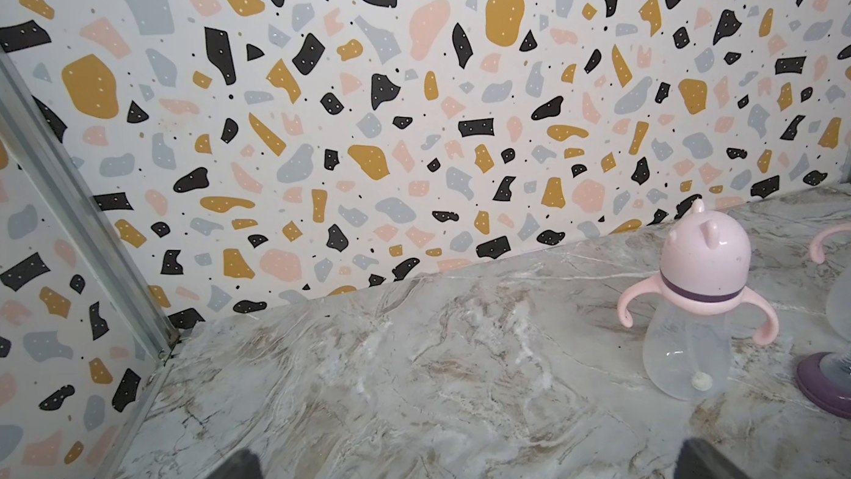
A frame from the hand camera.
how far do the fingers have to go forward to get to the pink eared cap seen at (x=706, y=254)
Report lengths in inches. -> 9
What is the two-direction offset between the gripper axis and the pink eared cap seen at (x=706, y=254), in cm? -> right: 20; down: 8
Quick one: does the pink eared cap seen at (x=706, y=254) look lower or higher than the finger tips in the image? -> higher
